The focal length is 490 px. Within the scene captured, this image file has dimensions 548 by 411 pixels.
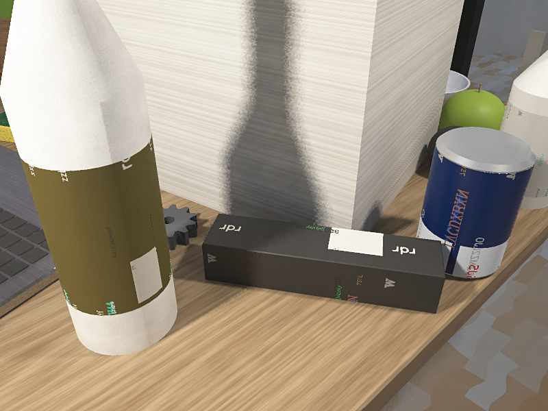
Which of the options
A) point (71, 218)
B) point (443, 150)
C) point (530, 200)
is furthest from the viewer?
point (530, 200)

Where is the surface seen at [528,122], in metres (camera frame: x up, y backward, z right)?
(0.078, -0.460, 0.241)

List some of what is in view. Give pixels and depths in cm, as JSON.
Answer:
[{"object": "box", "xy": [325, 262], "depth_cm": 37.3}, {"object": "can", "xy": [475, 197], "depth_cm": 36.6}]

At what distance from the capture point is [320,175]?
0.41m

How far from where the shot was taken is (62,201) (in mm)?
273

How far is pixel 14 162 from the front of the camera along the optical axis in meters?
0.56

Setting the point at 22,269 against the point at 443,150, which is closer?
the point at 443,150

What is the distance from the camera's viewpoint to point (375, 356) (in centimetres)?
34.5

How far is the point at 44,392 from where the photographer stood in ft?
1.05

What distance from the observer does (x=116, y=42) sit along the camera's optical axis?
26.0 cm

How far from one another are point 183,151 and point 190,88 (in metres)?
0.07

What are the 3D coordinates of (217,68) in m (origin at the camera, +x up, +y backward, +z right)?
(0.116, -0.410, -0.048)

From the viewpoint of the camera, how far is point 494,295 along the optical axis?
60.76 inches

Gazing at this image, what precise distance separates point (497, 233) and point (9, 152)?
1.753ft

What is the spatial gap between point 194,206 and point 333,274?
18.7 cm

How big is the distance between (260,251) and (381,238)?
99 millimetres

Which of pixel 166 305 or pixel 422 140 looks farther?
pixel 422 140

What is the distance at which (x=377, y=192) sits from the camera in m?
0.45
